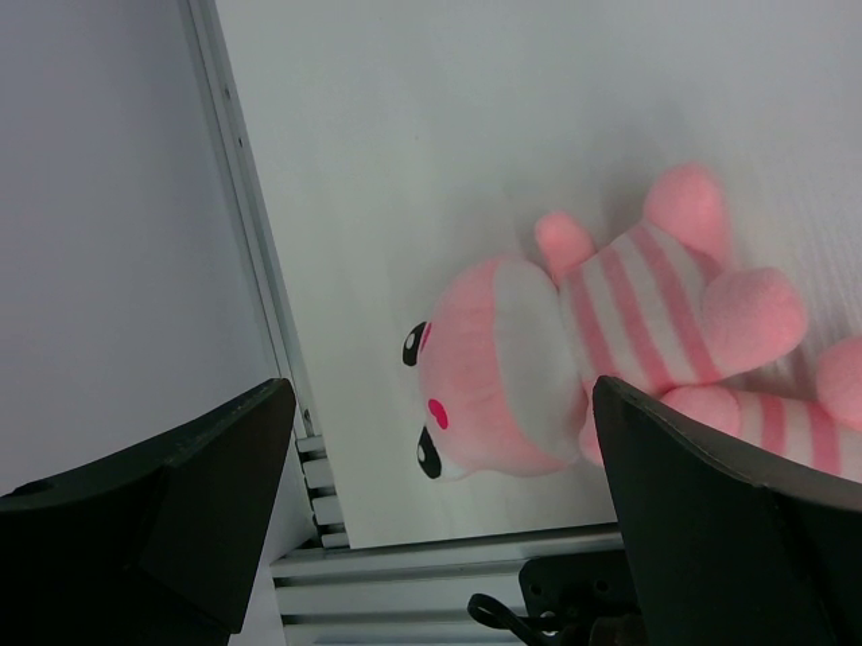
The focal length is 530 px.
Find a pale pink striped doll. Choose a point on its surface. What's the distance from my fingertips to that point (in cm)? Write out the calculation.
Where the fingertips would meet: at (441, 391), depth: about 14.9 cm
Pale pink striped doll: at (651, 310), depth: about 22.4 cm
Ahead = object depth - fingertip depth = 22.4 - 14.9 = 7.5 cm
Right of the fingertips: about 9.0 cm
Down from the fingertips: about -2.5 cm
Straight-line distance = sqrt(ahead^2 + right^2 + down^2) = sqrt(7.5^2 + 9.0^2 + (-2.5)^2) = 12.0 cm
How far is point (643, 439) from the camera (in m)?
0.112
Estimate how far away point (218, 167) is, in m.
0.463
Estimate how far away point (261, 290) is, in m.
0.442
